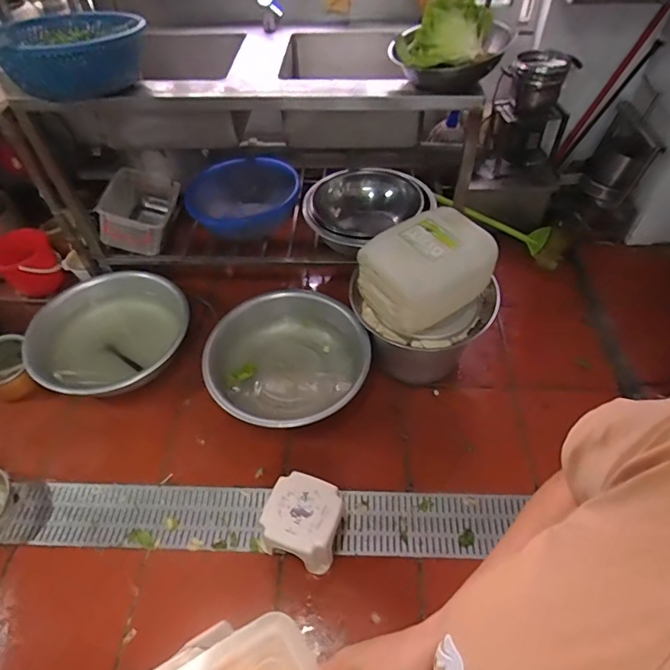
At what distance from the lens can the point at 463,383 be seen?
169.8 centimetres

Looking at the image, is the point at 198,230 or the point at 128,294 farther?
the point at 198,230

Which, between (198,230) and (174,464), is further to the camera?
(198,230)

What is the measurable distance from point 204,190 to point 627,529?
211.0 centimetres

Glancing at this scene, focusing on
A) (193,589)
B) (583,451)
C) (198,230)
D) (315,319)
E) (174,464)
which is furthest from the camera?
(198,230)

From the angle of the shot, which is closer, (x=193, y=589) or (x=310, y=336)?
(x=193, y=589)

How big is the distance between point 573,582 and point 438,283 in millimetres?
1234

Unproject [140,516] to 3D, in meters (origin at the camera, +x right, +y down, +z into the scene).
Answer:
(-0.615, 0.572, 1.470)

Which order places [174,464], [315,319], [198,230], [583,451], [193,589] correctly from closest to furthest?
1. [583,451]
2. [193,589]
3. [174,464]
4. [315,319]
5. [198,230]

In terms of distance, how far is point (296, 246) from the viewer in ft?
6.856

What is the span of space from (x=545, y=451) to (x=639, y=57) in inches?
59.89

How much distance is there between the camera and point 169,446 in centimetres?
161.3

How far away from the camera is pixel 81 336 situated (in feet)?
5.774

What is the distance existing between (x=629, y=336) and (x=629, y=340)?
0.053ft

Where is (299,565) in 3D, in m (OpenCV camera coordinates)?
(-0.107, 0.686, 1.371)

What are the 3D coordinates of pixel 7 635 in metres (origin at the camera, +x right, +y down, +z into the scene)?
(-0.889, 0.815, 1.262)

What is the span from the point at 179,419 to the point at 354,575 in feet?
2.597

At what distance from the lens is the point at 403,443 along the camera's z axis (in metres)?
1.669

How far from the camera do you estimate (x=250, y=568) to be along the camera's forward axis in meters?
1.363

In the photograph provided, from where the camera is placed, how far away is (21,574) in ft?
4.452

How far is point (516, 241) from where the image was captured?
205.7cm

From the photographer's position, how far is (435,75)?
52.77 inches

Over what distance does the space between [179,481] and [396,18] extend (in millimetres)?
1932
